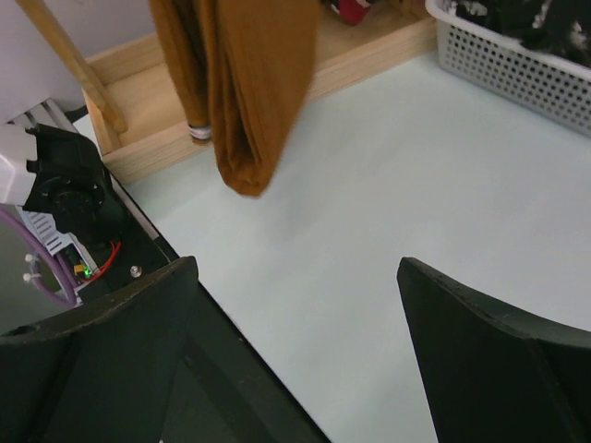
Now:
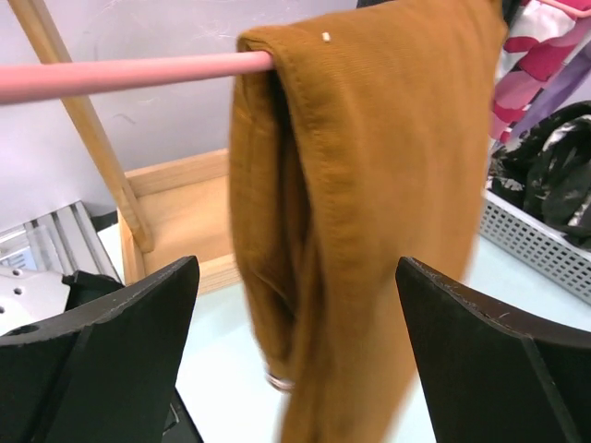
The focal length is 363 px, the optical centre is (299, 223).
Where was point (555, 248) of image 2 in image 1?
[516, 62]
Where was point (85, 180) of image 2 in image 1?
[49, 74]
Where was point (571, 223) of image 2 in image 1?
[530, 29]
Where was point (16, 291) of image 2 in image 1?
out of view
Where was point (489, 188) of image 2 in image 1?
[453, 16]
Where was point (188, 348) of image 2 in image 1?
[171, 206]
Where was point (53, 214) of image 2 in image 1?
[27, 114]
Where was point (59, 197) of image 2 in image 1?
[29, 96]
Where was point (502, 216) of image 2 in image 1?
[464, 40]
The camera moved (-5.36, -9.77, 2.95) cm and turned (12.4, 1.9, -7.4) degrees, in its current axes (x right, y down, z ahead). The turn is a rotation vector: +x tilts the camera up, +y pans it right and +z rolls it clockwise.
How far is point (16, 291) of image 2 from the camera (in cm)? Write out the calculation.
In image 1: out of view, so can't triangulate
Estimated depth ≈ 29.7 cm
